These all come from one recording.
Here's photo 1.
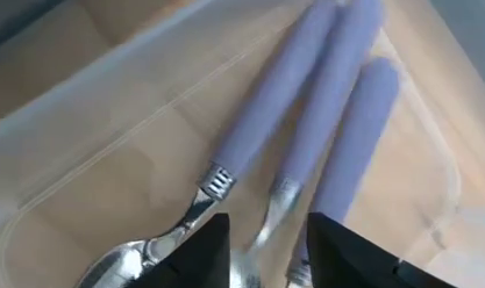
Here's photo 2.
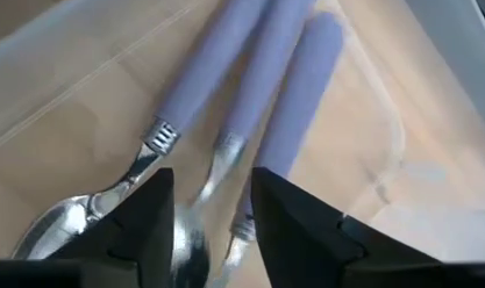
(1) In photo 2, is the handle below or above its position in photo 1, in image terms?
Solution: above
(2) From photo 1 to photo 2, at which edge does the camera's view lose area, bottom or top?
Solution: top
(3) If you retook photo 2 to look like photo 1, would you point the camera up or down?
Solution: up
